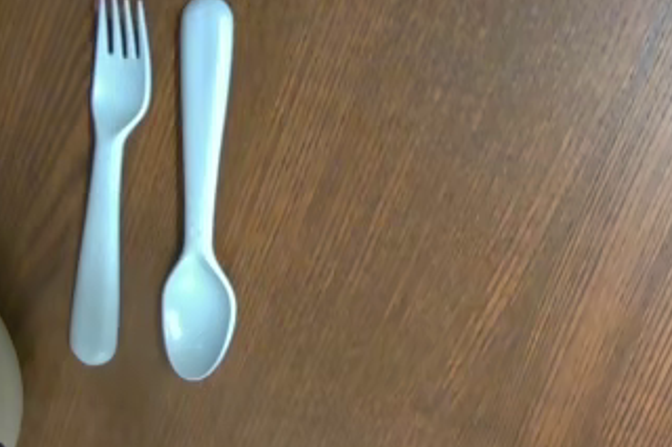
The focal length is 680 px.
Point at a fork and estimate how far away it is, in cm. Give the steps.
Pixel: (120, 95)
Edge pixels: (97, 364), (127, 1)
Span in pixels = sqrt((127 - 97)**2 + (364 - 1)**2) = 364 px
True span ~ 16.0 cm
Distance from the camera = focal length * true span / span in pixels = 680 * 16.0 / 364 = 29.9 cm
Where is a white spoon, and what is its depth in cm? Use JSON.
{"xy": [198, 294], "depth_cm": 29.5}
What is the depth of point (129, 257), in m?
0.305
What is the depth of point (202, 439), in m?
0.315
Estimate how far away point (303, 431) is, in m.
0.307
